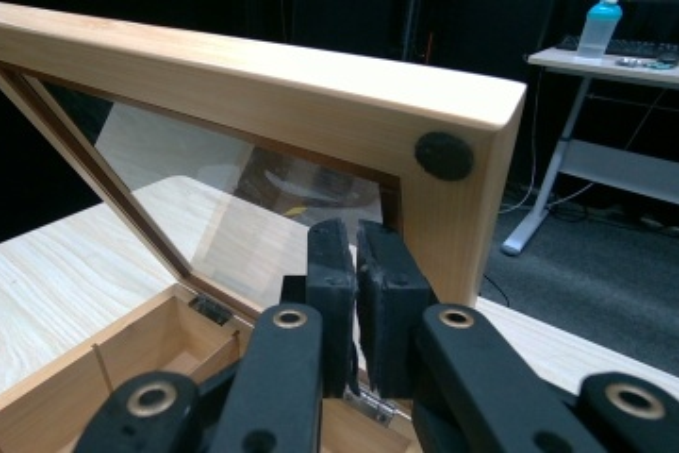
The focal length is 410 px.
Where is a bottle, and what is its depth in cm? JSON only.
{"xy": [598, 38], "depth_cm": 128.0}
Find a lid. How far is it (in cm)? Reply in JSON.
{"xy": [291, 140], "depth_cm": 10.0}
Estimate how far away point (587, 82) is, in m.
1.451
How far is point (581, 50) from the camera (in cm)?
131.7
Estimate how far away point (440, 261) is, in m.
0.108
